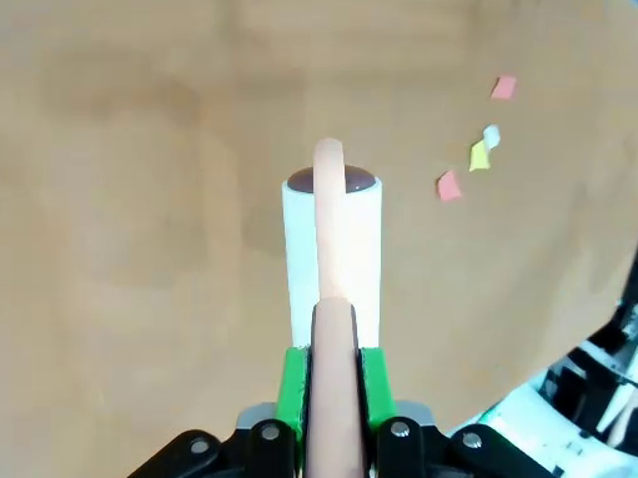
Operator: What's the z-distance of point (x=412, y=280) from the camera (mm)? Roughly is fine.
Robot: 388 millimetres
Operator: What's the camera's distance to point (x=346, y=84) (mm)? Roughly is fine.
Robot: 282 millimetres
Operator: What's the depth of point (x=26, y=462) in this frame (mm)? Roughly is fine.
Robot: 250 millimetres
Operator: Can you measure point (x=412, y=280) to point (x=403, y=49) (mm)? Roughly is fine.
Robot: 194 millimetres
Operator: What's the depth to point (x=124, y=90) (mm)? Roughly is fine.
Robot: 214 millimetres
